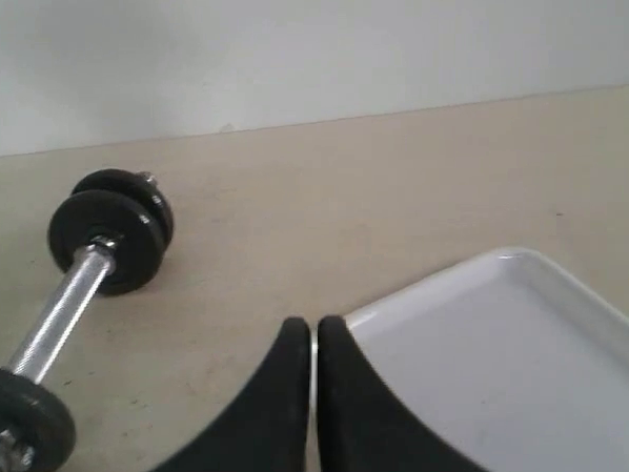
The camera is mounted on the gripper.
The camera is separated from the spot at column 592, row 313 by 339 mm.
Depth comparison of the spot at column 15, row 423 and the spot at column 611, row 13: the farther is the spot at column 611, row 13.
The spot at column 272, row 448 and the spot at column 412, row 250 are 363 mm apart.
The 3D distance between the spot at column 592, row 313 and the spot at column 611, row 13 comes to 350 mm.
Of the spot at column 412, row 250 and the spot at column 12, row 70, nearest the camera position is the spot at column 412, row 250.
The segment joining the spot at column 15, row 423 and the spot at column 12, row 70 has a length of 499 mm.
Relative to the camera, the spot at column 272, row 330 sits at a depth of 383 mm.
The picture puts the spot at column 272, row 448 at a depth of 69 mm.
